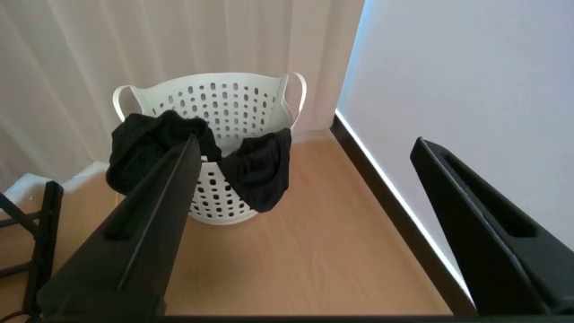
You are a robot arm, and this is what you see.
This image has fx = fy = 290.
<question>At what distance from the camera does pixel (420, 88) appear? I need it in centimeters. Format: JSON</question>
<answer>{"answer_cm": 76.1}</answer>
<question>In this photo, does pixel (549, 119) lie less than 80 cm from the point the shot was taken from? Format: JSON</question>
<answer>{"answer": true}</answer>
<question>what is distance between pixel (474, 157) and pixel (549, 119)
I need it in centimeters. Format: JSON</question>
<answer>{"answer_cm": 16.7}</answer>
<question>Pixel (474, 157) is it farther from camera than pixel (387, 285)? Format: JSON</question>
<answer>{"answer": false}</answer>
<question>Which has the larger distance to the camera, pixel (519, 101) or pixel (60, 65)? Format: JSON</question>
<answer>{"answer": "pixel (60, 65)"}</answer>
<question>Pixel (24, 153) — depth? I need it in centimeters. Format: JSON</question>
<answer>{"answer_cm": 83.4}</answer>
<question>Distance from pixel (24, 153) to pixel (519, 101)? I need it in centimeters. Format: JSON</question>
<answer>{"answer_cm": 122.8}</answer>
